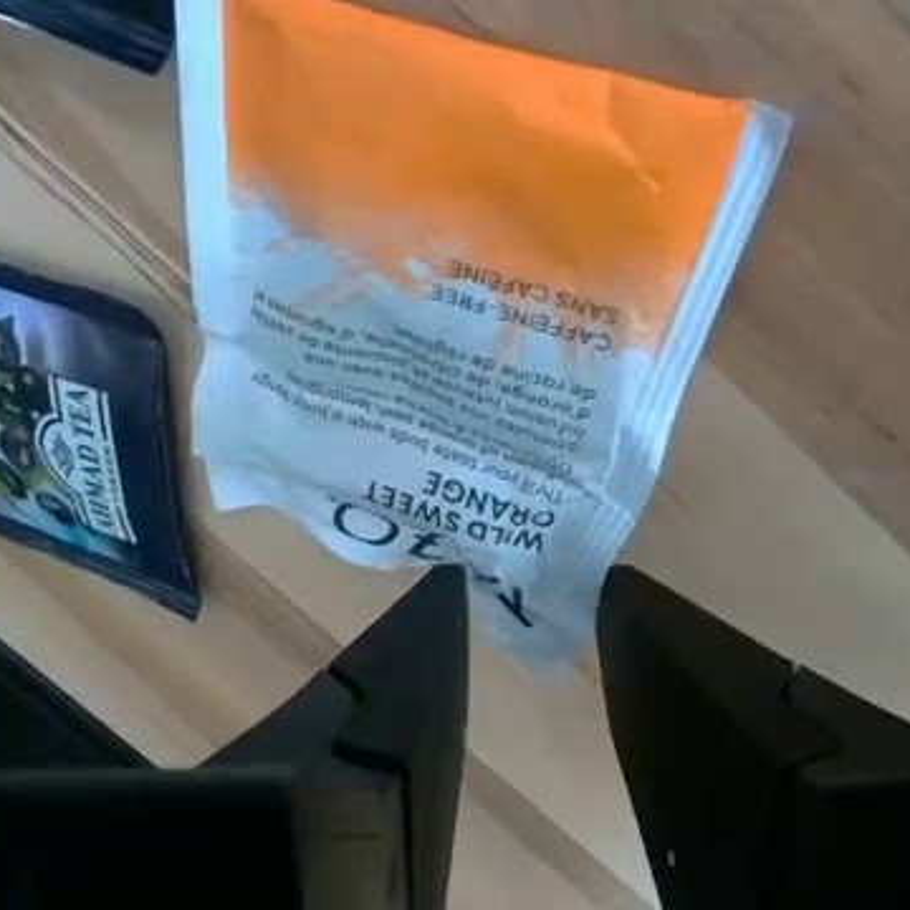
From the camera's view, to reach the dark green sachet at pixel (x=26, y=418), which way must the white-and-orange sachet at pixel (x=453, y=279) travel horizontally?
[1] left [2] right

[1] left

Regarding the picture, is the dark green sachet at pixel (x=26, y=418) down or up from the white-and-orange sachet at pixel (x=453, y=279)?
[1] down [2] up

[1] down

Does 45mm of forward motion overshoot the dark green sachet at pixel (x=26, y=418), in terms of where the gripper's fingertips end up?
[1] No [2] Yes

[2] Yes

